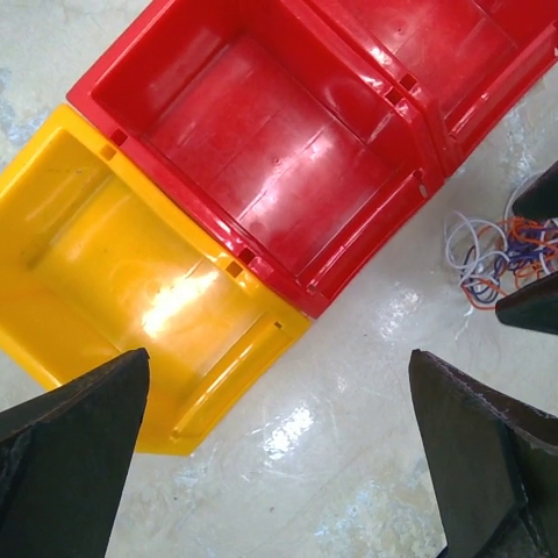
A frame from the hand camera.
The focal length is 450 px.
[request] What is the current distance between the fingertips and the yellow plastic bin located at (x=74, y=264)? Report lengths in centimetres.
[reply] approx 22.1 centimetres
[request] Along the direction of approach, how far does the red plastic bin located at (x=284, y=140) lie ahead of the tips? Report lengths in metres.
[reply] Something like 0.197 metres.
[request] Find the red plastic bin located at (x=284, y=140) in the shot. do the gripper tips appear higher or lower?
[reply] In the shot, the gripper tips appear lower than the red plastic bin located at (x=284, y=140).
